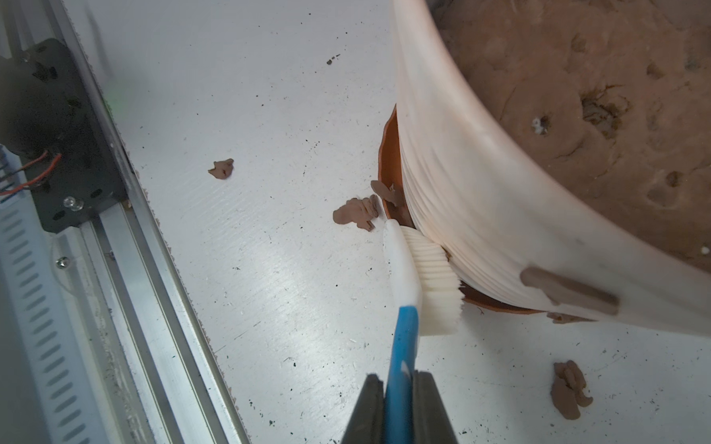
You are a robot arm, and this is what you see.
the white brush seen at x=405, y=269 z distance from camera - 5 inches
the spot at x=317, y=211 depth - 9 inches
the spot at x=412, y=36 compared to the spot at x=186, y=172, nearer - The spot at x=412, y=36
